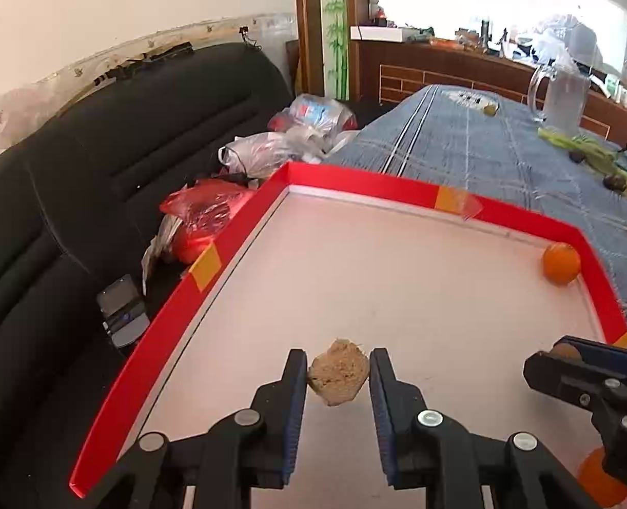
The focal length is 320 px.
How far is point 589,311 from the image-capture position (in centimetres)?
15.9

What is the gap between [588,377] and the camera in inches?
3.17

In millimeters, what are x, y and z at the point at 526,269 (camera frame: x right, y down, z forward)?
(155, 8, 193)

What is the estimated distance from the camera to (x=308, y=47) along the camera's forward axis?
49.03 inches

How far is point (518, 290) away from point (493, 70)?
3.662 feet

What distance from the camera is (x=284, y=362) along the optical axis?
146 mm

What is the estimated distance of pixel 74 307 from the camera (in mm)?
553

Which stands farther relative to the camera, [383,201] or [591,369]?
[383,201]

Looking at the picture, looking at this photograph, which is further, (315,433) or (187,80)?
(187,80)

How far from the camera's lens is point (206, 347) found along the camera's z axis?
15.1 cm

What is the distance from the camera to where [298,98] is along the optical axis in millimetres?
941

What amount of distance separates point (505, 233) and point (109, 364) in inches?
26.88

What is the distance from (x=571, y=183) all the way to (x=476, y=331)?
320mm

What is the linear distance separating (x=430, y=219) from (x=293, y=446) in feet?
0.672

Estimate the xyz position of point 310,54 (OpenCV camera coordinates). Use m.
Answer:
(-0.032, -0.949, 1.277)

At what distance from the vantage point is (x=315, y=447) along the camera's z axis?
114 millimetres

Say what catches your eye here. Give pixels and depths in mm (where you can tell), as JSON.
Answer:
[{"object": "black sofa", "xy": [57, 229]}, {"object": "glass jug", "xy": [563, 98]}, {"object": "red-rimmed white tray", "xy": [216, 260], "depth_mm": 176}]

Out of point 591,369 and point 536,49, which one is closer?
point 591,369
